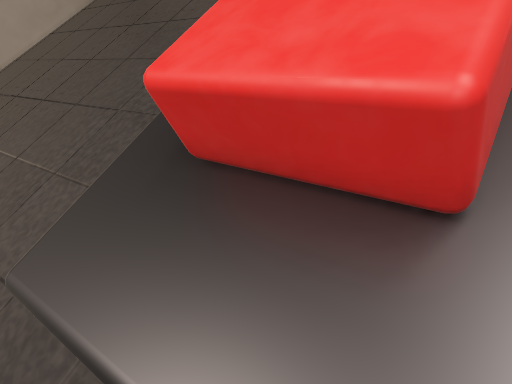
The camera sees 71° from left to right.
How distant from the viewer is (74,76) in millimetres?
3267

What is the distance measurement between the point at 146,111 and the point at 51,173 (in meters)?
0.70

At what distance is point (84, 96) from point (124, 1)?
225.1 cm

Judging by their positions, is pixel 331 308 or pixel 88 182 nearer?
pixel 331 308

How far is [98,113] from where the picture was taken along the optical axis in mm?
2553

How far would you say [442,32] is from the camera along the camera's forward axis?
6.23 inches

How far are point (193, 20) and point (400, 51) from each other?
3312mm

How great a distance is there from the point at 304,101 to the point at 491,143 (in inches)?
4.28

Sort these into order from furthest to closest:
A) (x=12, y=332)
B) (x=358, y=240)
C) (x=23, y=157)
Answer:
1. (x=23, y=157)
2. (x=12, y=332)
3. (x=358, y=240)

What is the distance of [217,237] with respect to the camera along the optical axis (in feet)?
0.82

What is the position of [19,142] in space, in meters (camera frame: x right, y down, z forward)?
(-1.818, -0.380, 2.733)

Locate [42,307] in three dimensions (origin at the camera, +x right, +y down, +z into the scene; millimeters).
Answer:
(-162, 87, 269)

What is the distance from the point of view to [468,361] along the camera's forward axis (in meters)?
0.15

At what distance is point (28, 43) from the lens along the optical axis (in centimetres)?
460.5

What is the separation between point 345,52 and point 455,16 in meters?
0.05

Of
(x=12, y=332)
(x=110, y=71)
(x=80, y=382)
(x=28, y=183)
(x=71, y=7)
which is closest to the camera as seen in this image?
(x=80, y=382)

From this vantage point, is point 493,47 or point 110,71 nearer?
point 493,47

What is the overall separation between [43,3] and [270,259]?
5.79 metres

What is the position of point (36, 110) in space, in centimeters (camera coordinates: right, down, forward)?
(-188.4, -69.9, 305.1)

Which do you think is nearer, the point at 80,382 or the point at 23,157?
the point at 80,382

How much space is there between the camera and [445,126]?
0.489 ft

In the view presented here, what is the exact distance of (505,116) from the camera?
0.23 meters

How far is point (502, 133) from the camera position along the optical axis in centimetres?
22.1
